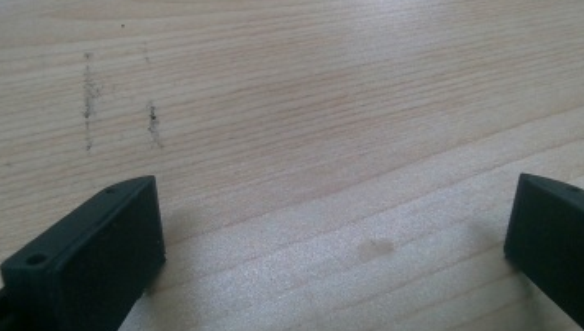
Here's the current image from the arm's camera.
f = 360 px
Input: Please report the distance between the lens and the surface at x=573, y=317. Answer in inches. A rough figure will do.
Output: Roughly 3 in
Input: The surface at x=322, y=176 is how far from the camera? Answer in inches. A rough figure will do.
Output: Roughly 4 in
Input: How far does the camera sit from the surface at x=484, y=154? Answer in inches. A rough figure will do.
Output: Roughly 4 in
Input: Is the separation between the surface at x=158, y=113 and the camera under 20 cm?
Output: Yes
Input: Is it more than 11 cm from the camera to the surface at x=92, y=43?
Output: Yes
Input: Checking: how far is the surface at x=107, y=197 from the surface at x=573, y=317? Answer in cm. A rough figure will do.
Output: Roughly 10 cm
